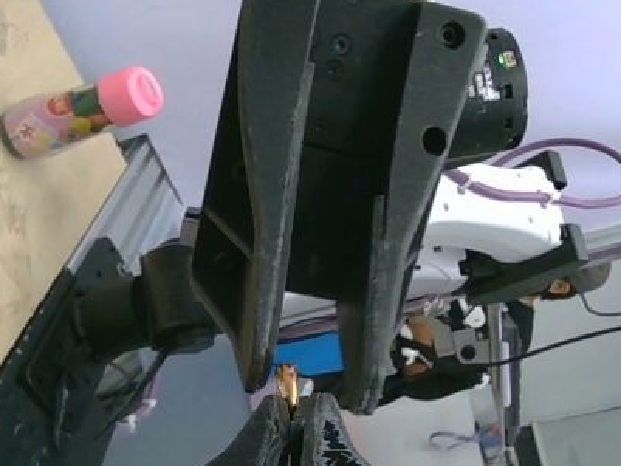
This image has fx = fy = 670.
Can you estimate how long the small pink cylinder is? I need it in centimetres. Roughly 13.5 centimetres.
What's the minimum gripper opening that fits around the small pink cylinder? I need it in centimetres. Roughly 3.9 centimetres.
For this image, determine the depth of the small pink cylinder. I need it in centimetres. Roughly 53.3 centimetres.
